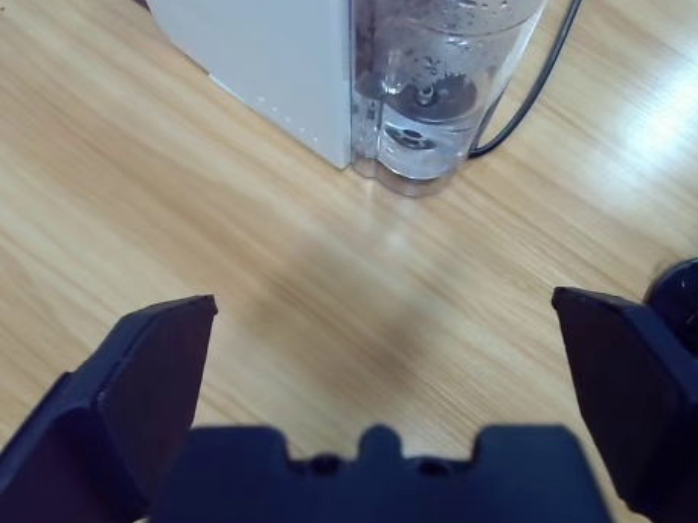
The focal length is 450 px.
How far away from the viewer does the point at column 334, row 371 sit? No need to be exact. Estimated at 0.29 metres.
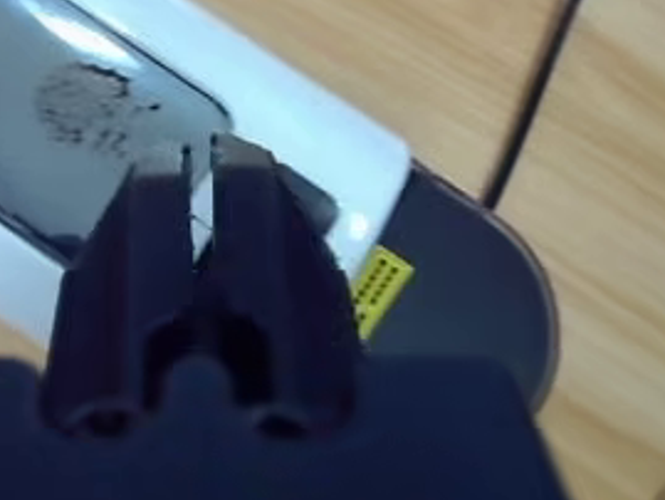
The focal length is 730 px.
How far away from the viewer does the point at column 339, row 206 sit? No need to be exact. Estimated at 0.16 metres.
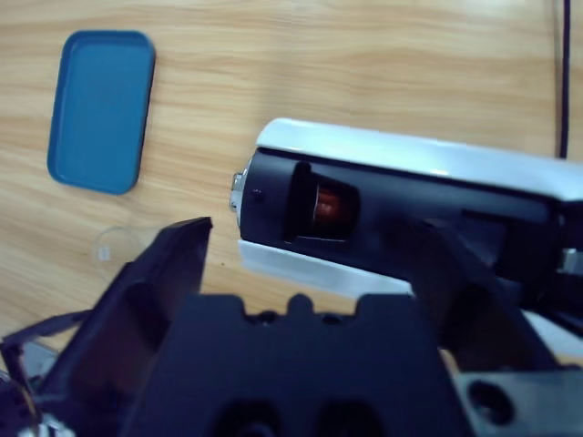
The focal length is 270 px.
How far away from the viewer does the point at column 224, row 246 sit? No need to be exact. Estimated at 0.38 metres.
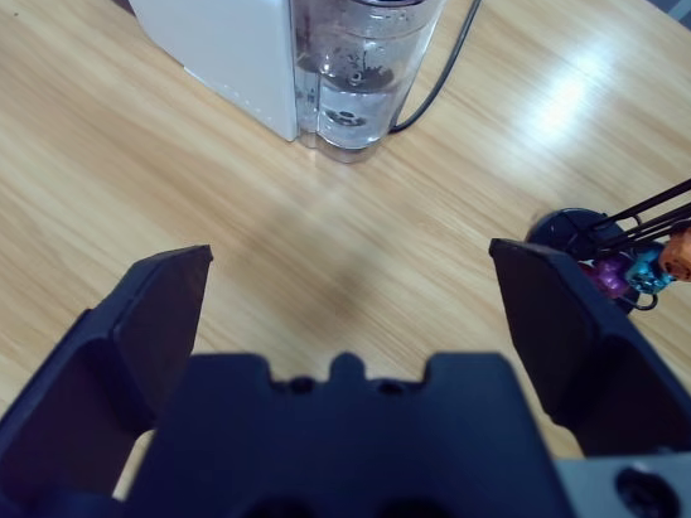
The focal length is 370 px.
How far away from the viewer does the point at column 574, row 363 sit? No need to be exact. Estimated at 0.08 metres.
